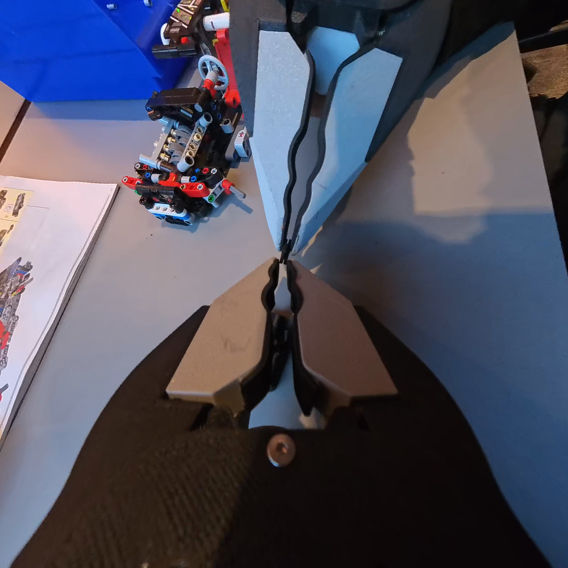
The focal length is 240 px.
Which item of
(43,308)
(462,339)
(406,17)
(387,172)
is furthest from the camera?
(43,308)

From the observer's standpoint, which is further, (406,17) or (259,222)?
(259,222)

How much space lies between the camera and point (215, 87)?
190mm

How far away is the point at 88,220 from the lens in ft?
0.791

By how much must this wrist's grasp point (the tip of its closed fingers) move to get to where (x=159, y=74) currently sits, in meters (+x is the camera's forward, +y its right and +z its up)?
(0.083, -0.123, 0.192)

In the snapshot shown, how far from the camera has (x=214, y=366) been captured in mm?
72

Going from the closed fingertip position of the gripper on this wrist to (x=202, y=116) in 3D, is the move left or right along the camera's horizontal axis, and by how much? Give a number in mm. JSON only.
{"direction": "left", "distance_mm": 63}

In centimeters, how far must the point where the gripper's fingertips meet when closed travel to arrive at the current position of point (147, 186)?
12.6

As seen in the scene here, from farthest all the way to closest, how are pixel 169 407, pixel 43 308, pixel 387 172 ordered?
pixel 43 308 → pixel 387 172 → pixel 169 407

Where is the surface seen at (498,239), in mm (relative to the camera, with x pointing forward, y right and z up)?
(145, 130, 27)

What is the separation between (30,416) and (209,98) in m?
0.291

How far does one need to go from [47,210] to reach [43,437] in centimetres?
23.0

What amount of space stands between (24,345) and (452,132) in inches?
15.28

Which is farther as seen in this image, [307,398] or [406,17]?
[406,17]

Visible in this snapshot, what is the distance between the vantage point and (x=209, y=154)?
199 mm

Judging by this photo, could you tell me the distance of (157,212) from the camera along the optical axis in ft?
0.653

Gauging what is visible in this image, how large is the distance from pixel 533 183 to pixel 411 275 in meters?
0.094

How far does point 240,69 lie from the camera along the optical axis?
11.0 cm

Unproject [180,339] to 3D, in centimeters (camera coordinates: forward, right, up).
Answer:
(8.1, -3.5, -1.9)

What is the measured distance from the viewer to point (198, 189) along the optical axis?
18.1 cm

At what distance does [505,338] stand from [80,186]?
0.394 m

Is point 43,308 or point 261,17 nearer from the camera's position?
point 261,17

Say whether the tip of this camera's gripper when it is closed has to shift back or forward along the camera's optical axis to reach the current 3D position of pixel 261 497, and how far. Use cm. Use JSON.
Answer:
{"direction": "back", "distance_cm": 10.9}

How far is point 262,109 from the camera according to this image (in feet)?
0.380

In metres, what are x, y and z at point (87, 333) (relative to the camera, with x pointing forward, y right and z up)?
(0.204, -0.169, -0.043)

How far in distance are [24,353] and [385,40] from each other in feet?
1.088

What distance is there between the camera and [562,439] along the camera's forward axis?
0.372 ft
